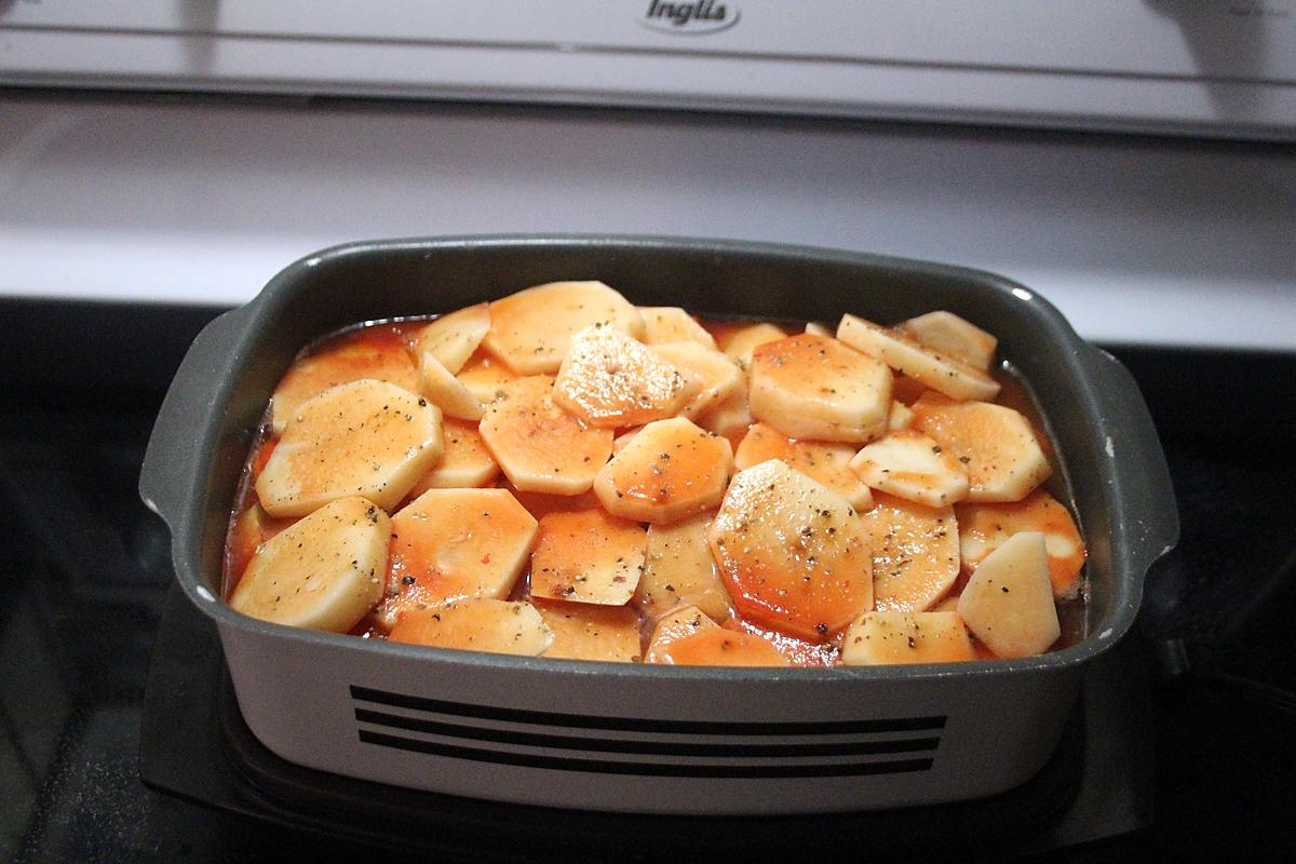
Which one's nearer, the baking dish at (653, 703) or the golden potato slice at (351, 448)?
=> baking dish
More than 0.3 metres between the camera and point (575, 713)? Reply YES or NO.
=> YES
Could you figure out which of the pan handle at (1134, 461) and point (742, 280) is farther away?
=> point (742, 280)
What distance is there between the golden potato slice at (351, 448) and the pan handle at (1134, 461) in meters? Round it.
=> 0.25
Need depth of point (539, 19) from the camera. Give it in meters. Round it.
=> 0.61
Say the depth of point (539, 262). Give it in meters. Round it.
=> 0.63
